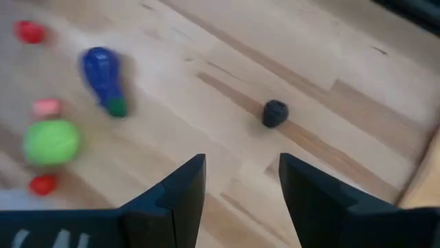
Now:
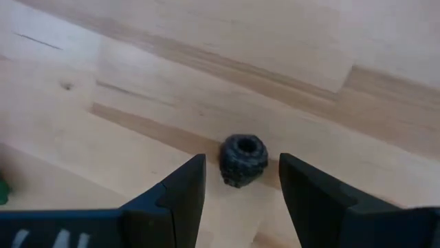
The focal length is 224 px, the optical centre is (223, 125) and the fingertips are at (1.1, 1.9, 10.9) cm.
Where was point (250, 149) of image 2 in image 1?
[282, 106]
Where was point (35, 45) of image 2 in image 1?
[173, 33]
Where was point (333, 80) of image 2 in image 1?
[327, 85]
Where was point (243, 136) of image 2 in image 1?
[278, 101]
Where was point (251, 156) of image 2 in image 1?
[282, 108]
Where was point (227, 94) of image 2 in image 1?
[271, 79]
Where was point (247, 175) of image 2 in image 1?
[278, 120]
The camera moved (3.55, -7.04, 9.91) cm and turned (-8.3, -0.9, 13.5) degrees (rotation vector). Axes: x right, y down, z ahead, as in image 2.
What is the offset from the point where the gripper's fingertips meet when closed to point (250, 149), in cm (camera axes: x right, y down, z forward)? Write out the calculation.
In image 1: (282, 106)
Lens distortion: small
Corrected for the turn = (282, 106) rotated by (8.3, 0.9, -13.5) degrees = (277, 59)
Disparity in y = 59 - 149 = -90 px
Pixels from centre = 59 - 125 = -66 px
Depth = (focal length × move down - pixels from centre × move ahead) / disparity = (224 × (-7.04) - (-66) × 9.91) / (-90) = (-1576.96 - (-654.06)) / (-90) = -922.9 / (-90) = 10.3 cm
Right of the camera = (x - centre x) × depth / focal length = (250 - 223) × 10.3 / 224 = 1.2 cm
Down from the camera = (y - centre y) × depth / focal length = (149 - 125) × 10.3 / 224 = 1.1 cm
From the fingertips = (right, down, depth) - fingertips = (1.2, 1.1, 10.3) - (1.1, 1.9, 10.9) = (0.1, -0.8, -0.6) cm
Between the fingers? yes
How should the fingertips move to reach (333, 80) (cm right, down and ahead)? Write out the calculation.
In image 1: (327, 85)
Lens distortion: small
Corrected for the turn = (327, 85) rotated by (8.3, 0.9, -13.5) degrees = (319, 25)
Disparity in y = 25 - 80 = -55 px
Pixels from centre = 25 - 125 = -100 px
Depth = (focal length × move down - pixels from centre × move ahead) / disparity = (224 × (-7.04) - (-100) × 9.91) / (-55) = (-1576.96 - (-991)) / (-55) = -585.96 / (-55) = 10.7 cm
Right of the camera = (x - centre x) × depth / focal length = (333 - 223) × 10.7 / 224 = 5.3 cm
Down from the camera = (y - centre y) × depth / focal length = (80 - 125) × 10.7 / 224 = -2.1 cm
From the fingertips = (right, down, depth) - fingertips = (5.3, -2.1, 10.7) - (1.1, 1.9, 10.9) = (4.2, -4.0, -0.2) cm
Between the fingers? no
